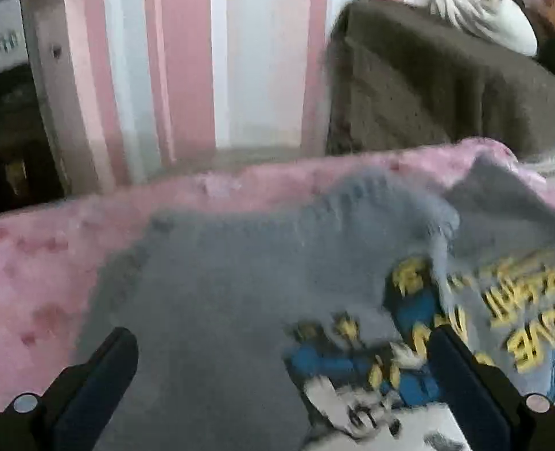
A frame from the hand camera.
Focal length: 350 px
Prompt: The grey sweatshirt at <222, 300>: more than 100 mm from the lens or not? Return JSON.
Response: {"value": true}

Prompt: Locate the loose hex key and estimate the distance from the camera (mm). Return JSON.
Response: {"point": null, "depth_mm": null}

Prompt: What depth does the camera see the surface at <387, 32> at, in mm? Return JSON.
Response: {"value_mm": 634}

